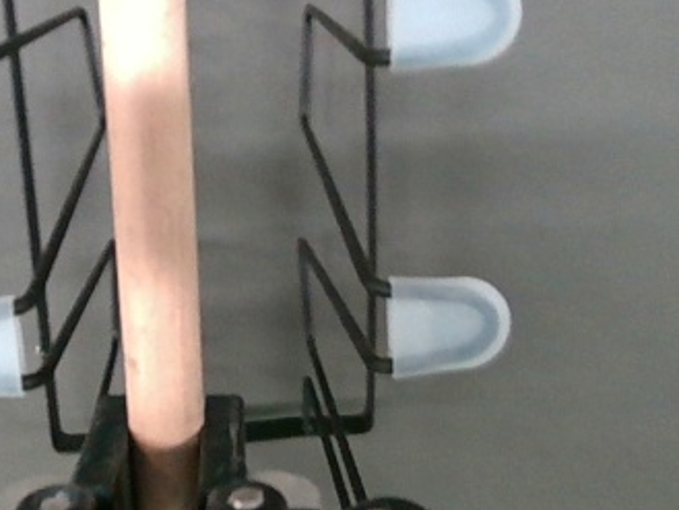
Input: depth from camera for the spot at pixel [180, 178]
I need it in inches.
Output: 5
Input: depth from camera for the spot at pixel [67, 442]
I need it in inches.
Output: 14
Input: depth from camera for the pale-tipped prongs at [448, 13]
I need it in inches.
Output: 6
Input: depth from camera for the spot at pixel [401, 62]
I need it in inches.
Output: 6
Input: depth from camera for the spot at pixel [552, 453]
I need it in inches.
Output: 15
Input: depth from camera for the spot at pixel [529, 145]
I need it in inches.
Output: 14
